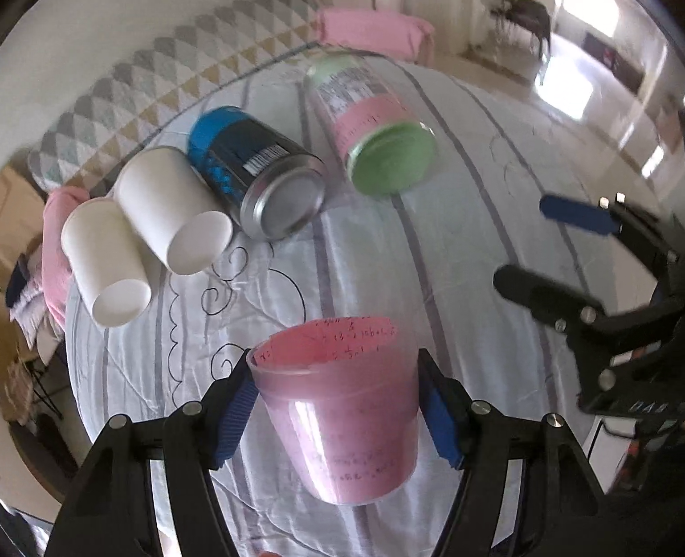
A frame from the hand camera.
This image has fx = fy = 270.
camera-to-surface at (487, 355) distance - 13.6 cm.
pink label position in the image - (376, 126)
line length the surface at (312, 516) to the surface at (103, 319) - 18.8 cm.
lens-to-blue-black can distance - 13.2 cm.
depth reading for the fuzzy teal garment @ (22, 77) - Fuzzy teal garment not visible.
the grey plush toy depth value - Grey plush toy not found.
